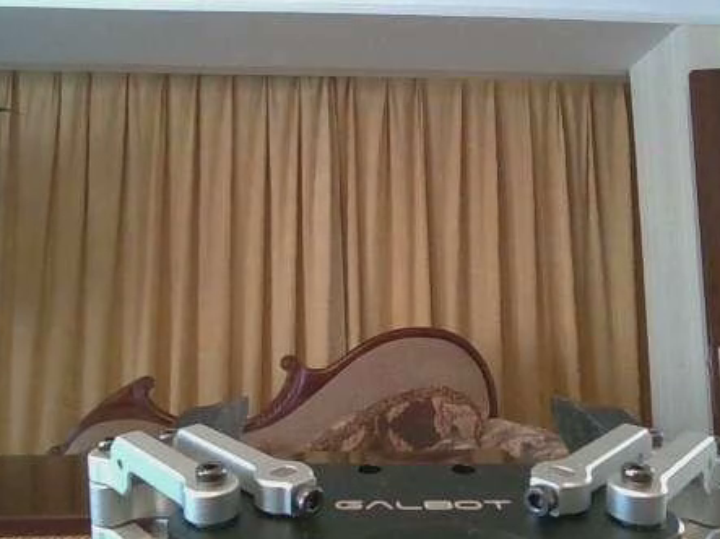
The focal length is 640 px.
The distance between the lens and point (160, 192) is 121.9 inches.
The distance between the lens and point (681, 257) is 96.1 inches.
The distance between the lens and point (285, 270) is 119.9 inches.
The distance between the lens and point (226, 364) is 118.7 inches.
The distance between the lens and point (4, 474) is 44.0 inches.
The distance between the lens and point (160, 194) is 121.9 inches.
